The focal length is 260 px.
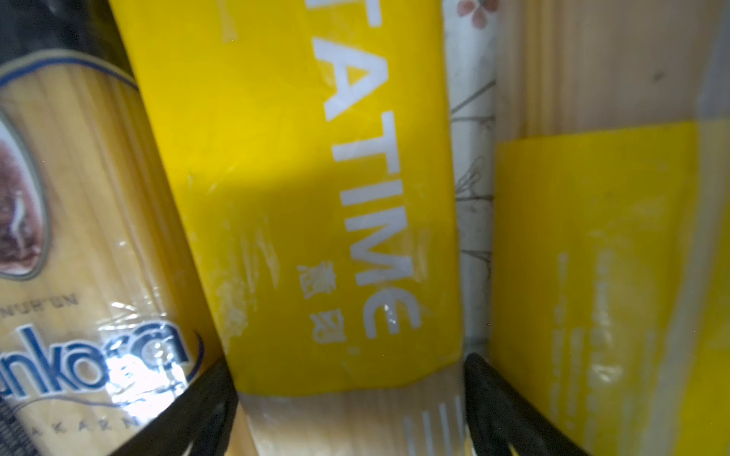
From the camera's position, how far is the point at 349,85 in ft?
0.188

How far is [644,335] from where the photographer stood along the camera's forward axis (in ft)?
0.199

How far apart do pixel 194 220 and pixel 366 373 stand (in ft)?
0.203

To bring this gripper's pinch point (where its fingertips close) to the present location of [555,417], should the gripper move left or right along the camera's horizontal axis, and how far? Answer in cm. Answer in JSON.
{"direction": "right", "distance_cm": 5.8}

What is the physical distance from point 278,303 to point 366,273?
0.084 feet

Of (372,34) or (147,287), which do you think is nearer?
(372,34)

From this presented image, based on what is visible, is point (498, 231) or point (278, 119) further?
point (498, 231)

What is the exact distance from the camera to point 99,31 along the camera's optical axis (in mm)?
67

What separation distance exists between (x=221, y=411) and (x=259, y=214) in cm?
6.4

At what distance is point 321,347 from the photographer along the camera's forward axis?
73mm

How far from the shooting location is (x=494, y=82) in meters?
0.078

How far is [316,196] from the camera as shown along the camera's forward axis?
6.3cm

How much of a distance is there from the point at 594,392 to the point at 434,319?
42 mm

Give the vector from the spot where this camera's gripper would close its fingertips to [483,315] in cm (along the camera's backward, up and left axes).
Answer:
(-0.2, 1.8, -5.0)

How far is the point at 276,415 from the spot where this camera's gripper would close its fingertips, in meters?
0.027

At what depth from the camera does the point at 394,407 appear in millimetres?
78

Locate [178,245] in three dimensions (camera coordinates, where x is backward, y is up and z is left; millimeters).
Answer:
(-81, -7, 55)

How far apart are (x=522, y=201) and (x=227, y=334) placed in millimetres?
90

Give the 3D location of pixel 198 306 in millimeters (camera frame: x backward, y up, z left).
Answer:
(-84, -26, 50)

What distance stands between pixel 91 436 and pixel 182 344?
48 mm

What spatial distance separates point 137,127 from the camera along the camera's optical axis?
0.074m

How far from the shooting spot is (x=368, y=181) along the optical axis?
6.2cm

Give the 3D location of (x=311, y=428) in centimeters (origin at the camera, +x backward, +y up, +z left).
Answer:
(-8.0, -6.1, 1.3)
